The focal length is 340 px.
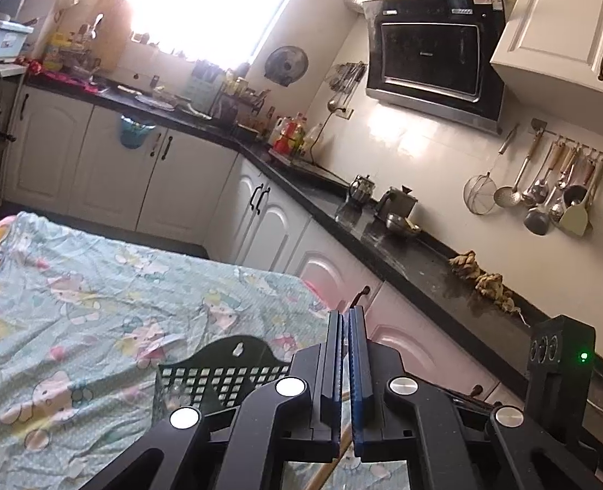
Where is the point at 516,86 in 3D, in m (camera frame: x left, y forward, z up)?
(-0.766, 0.941, 0.586)

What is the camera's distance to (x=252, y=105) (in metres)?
2.071

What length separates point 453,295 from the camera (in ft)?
2.596

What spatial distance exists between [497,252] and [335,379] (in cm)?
123.9

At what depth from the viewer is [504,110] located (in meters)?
1.107

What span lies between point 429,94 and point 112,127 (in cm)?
148.9

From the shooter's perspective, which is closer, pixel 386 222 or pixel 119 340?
pixel 119 340

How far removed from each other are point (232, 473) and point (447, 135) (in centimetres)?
155.3

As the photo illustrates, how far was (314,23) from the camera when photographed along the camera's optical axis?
6.646ft

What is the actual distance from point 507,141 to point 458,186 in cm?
28.5

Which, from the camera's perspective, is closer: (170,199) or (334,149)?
(170,199)

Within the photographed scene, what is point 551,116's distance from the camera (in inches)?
37.72

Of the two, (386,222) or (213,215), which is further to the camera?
(213,215)

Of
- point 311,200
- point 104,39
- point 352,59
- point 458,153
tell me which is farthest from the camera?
point 352,59

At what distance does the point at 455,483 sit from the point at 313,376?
0.164 feet

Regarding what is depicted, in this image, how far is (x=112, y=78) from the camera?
1.647 m

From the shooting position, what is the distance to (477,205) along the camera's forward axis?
3.845 feet

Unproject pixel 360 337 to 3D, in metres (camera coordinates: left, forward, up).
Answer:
(-0.018, 0.102, -0.029)

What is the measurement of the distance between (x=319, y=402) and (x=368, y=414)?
13 millimetres

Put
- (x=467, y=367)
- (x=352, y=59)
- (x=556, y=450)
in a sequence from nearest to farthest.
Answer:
(x=556, y=450), (x=467, y=367), (x=352, y=59)

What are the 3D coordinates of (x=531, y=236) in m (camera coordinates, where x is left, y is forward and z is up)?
(-0.812, 0.995, 0.030)

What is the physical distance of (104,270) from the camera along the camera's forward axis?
55.0 cm

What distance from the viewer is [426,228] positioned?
4.518 ft
